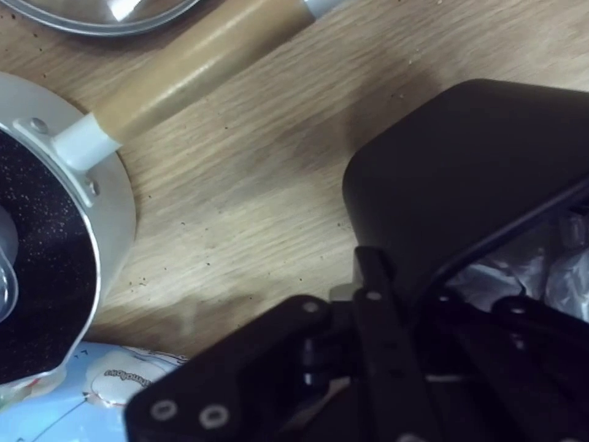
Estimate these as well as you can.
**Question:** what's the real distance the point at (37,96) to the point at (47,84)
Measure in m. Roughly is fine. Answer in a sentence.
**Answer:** The direct distance between the point at (37,96) and the point at (47,84) works out to 0.03 m.

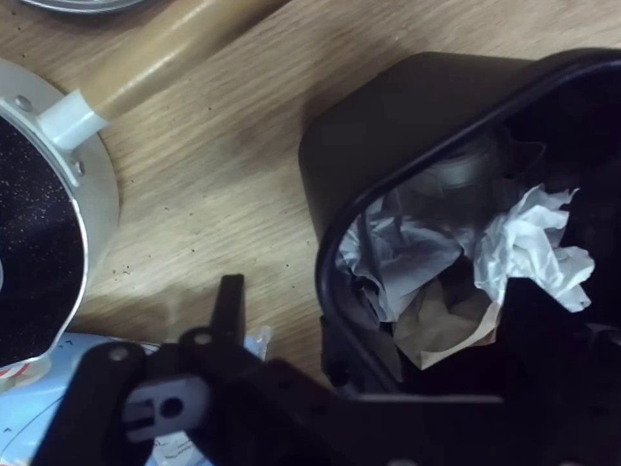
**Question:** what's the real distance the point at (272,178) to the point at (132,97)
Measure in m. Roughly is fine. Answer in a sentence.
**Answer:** The direct distance between the point at (272,178) and the point at (132,97) works out to 0.12 m.

